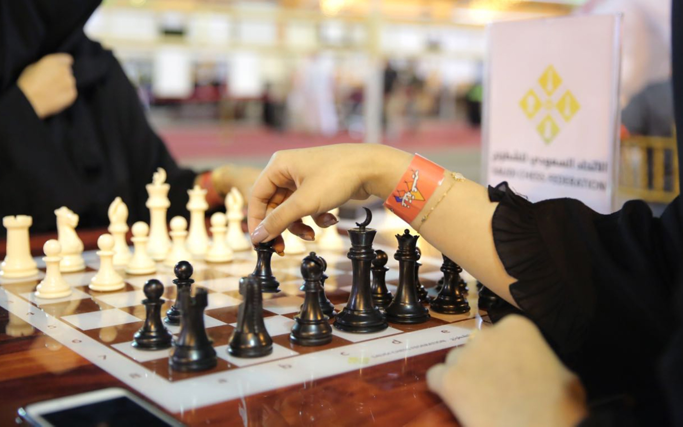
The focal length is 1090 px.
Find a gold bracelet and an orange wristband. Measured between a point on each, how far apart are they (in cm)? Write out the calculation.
Gold bracelet: pixel (455, 179), depth ~ 90.0 cm
Orange wristband: pixel (414, 188), depth ~ 89.6 cm
Difference across the image ~ 3.4 cm
Depth difference = 90.0 - 89.6 = 0.4 cm
Distance = sqrt(difference across the image**2 + depth difference**2) = sqrt(3.4**2 + 0.4**2) = 3.4 cm
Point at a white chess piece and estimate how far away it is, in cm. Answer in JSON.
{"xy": [158, 216], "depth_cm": 116.7}
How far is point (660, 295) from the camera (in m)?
0.81
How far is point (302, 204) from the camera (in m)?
0.88
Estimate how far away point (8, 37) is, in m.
1.33
